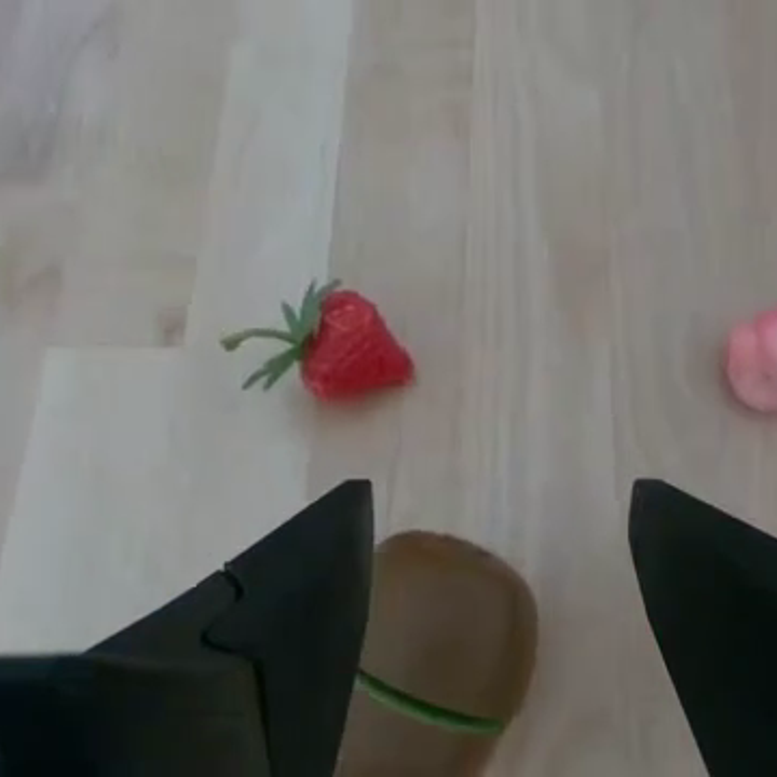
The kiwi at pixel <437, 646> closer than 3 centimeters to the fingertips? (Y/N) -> N
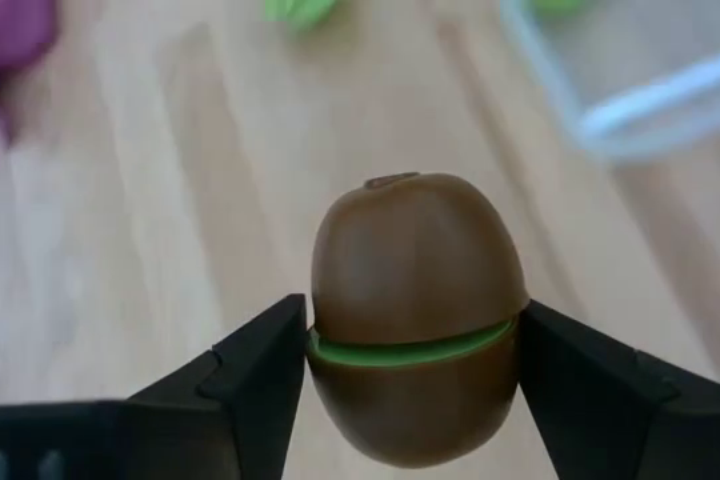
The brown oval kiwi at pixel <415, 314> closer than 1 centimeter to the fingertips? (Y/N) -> N
